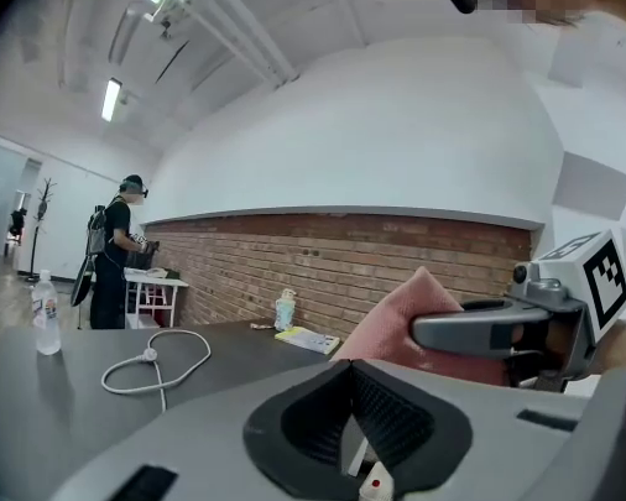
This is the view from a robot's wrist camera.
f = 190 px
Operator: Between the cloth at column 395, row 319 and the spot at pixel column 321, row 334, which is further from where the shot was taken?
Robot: The spot at pixel column 321, row 334
